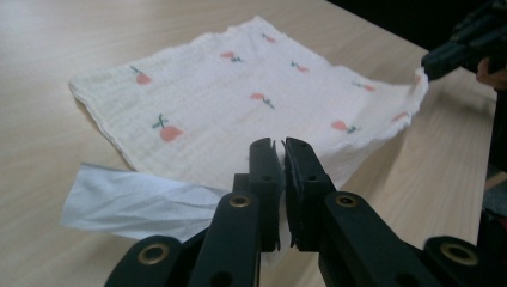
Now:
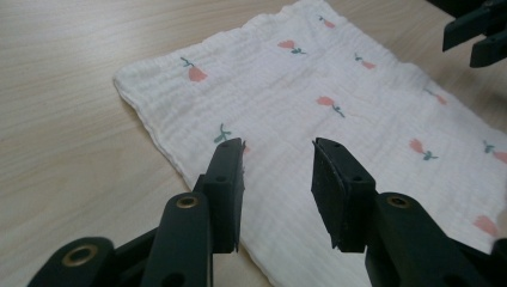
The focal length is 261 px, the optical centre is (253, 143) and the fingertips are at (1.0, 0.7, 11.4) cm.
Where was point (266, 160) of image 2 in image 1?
[197, 140]
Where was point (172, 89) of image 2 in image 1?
[120, 90]
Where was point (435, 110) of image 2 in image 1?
[362, 97]
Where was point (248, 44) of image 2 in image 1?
[192, 56]
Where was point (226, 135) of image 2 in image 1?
[163, 122]
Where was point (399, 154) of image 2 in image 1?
[320, 133]
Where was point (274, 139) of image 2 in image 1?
[206, 125]
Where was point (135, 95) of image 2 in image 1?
[86, 94]
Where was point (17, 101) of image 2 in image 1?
out of view
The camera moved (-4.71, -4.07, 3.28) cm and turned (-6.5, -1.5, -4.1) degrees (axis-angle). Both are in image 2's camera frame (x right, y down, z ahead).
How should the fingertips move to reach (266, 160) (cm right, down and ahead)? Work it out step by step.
In image 1: (197, 140)
Lens distortion: small
Without the rotation = (197, 140) rotated by (6.5, 1.5, 4.1) degrees = (205, 107)
Parallax in x = 205 - 266 = -61 px
Pixels from centre = 205 - 253 = -48 px
Depth = (focal length * move right - pixels from centre * move ahead) / parallax = (261 * (-4.71) - (-48) * 3.28) / (-61) = (-1229.31 - (-157.44)) / (-61) = -1071.87 / (-61) = 17.6 cm
Right of the camera = (x - centre x) * depth / focal length = (266 - 253) * 17.6 / 261 = 0.9 cm
Down from the camera = (y - centre y) * depth / focal length = (160 - 143) * 17.6 / 261 = 1.1 cm
From the fingertips = (right, down, depth) - fingertips = (0.9, 1.1, 17.6) - (1.0, 0.7, 11.4) = (-0.1, 0.4, 6.2) cm
Between the fingers? no
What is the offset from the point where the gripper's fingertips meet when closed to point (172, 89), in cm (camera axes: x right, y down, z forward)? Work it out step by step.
In image 1: (120, 90)
Lens distortion: small
Without the rotation = (120, 90) rotated by (6.5, 1.5, 4.1) degrees = (130, 50)
Parallax in x = 130 - 172 = -42 px
Pixels from centre = 130 - 253 = -123 px
Depth = (focal length * move right - pixels from centre * move ahead) / parallax = (261 * (-4.71) - (-123) * 3.28) / (-42) = (-1229.31 - (-403.44)) / (-42) = -825.87 / (-42) = 19.7 cm
Right of the camera = (x - centre x) * depth / focal length = (172 - 253) * 19.7 / 261 = -6.1 cm
Down from the camera = (y - centre y) * depth / focal length = (89 - 143) * 19.7 / 261 = -4.1 cm
From the fingertips = (right, down, depth) - fingertips = (-6.1, -4.1, 19.7) - (1.0, 0.7, 11.4) = (-7.1, -4.8, 8.3) cm
Between the fingers? no
